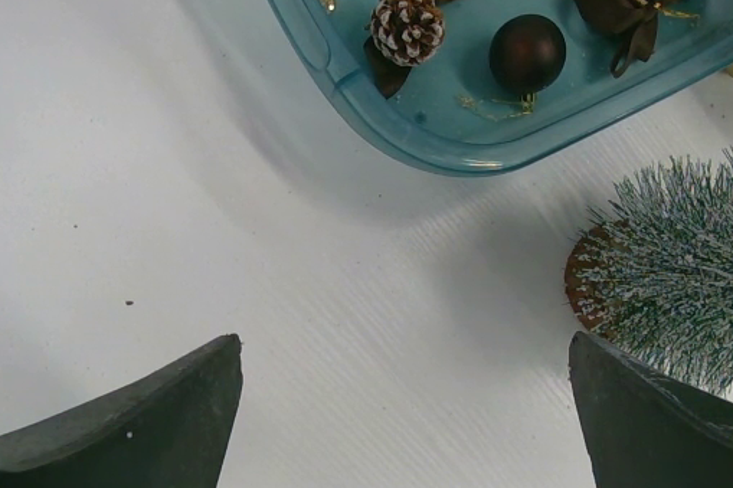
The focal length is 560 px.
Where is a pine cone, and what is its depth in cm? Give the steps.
Location: (408, 23)
Edge pixels: (379, 48), (434, 6)
Apparent size = sqrt((434 - 379)**2 + (48 - 6)**2) = 69 px
True size ~ 4.0 cm
Depth = focal length * true size / apparent size = 560 * 4.0 / 69 = 32.5 cm
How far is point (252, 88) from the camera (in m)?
0.337
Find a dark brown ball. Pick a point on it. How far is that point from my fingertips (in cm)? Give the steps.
Where the fingertips would meet: at (404, 346), depth ~ 14.9 cm
Dark brown ball: at (529, 45), depth ~ 33.7 cm
Ahead = object depth - fingertip depth = 33.7 - 14.9 = 18.8 cm
Right of the fingertips ~ 7.3 cm
Down from the fingertips ~ -15.9 cm
Distance = sqrt(ahead**2 + right**2 + down**2) = sqrt(18.8**2 + 7.3**2 + (-15.9)**2) = 25.7 cm
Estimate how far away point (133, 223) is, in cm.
31.4
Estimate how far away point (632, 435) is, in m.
0.108
